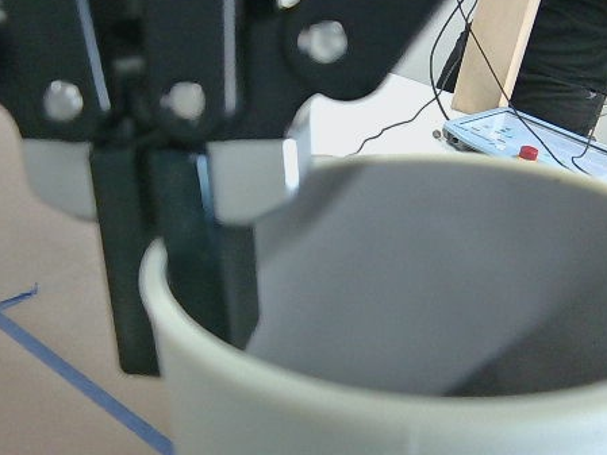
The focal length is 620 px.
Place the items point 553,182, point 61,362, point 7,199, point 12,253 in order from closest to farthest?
point 553,182 < point 61,362 < point 12,253 < point 7,199

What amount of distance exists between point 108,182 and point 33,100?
1.8 cm

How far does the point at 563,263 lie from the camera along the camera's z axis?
12.5 centimetres

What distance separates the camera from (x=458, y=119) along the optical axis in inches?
44.05

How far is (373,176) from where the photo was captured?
142 mm

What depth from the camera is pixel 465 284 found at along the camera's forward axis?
14.2 centimetres

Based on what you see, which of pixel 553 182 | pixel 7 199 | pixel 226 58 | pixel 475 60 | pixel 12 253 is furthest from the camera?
pixel 475 60

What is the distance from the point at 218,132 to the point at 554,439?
0.07m

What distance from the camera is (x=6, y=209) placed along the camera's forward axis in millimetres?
575

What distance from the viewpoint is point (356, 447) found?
7.9 centimetres

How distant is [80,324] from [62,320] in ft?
0.04

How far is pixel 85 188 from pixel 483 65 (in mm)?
1176

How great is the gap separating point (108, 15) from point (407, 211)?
76 millimetres

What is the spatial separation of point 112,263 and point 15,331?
37.8 centimetres

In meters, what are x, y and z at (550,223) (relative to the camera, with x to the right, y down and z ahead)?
(0.050, -0.001, 0.126)

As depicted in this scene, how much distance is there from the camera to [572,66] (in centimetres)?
140.3

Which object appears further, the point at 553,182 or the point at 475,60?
the point at 475,60

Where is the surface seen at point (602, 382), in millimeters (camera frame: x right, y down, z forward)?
(57, 30, 119)

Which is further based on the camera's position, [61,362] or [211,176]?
[61,362]

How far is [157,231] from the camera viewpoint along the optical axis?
4.47 inches

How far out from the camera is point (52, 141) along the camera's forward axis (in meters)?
0.11

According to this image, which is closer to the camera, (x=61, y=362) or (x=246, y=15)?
(x=246, y=15)

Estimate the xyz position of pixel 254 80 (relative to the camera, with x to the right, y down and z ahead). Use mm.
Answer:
(-8, -24, 101)
